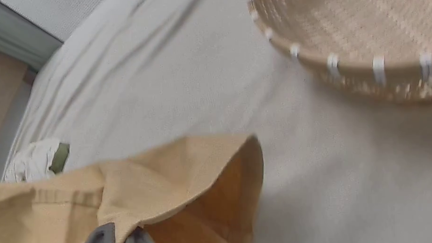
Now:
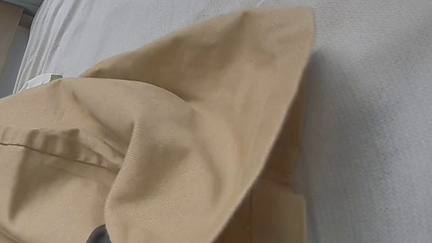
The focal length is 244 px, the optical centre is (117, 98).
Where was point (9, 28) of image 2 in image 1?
[12, 83]
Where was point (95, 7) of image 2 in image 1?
[105, 90]
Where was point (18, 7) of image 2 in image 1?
[23, 63]
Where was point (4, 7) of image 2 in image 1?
[10, 61]
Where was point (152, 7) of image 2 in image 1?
[157, 109]
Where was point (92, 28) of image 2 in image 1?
[101, 109]
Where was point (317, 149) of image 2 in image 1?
[261, 231]
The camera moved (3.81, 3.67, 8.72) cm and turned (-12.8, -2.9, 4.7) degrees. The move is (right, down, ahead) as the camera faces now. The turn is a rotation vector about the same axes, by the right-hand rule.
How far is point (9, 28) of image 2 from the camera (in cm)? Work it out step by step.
Same point in image 1: (12, 83)
Lens distortion: too large to triangulate
Depth by eye ≈ 126.9 cm
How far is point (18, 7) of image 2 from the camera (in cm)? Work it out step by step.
Same point in image 1: (23, 63)
Lens distortion: too large to triangulate
Depth by eye ≈ 135.7 cm
